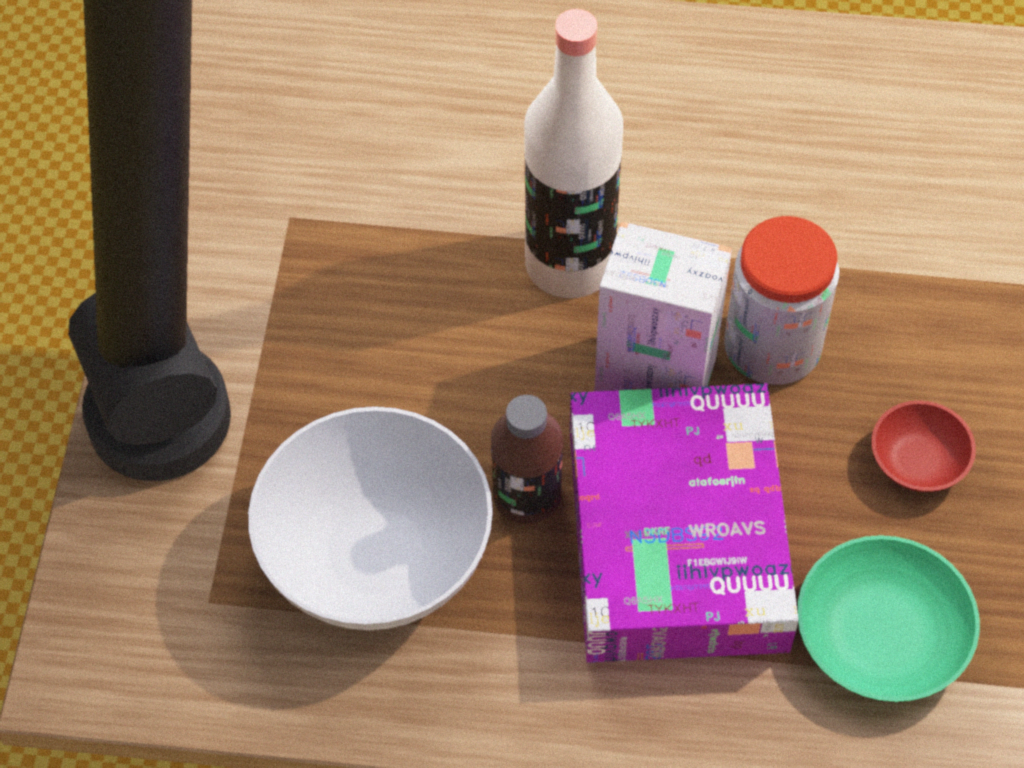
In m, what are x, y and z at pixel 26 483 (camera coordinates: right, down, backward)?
(-0.571, 0.117, -2.458)

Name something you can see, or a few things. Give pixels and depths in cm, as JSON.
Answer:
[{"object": "bottle", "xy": [572, 168], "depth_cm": 159.2}, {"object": "bowl", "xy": [923, 446], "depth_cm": 166.6}]

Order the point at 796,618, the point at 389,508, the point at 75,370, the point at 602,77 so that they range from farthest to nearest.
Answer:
the point at 75,370
the point at 602,77
the point at 389,508
the point at 796,618

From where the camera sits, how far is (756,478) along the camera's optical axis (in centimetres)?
159.0

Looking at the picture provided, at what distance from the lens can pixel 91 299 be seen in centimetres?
159.4

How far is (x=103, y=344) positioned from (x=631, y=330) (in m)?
0.40

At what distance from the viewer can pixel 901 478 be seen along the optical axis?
1649mm

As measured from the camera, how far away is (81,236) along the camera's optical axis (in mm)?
2640

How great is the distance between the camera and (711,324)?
1.57 m

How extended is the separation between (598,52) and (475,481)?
482 mm

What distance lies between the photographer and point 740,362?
5.545ft

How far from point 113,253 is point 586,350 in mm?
435

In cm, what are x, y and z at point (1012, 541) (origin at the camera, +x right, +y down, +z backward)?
(39.0, 12.3, -162.6)

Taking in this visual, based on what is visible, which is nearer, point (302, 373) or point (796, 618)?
point (796, 618)

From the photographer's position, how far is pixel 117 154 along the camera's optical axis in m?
1.36

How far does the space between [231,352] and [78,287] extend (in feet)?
3.07

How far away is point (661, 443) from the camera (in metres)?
1.61
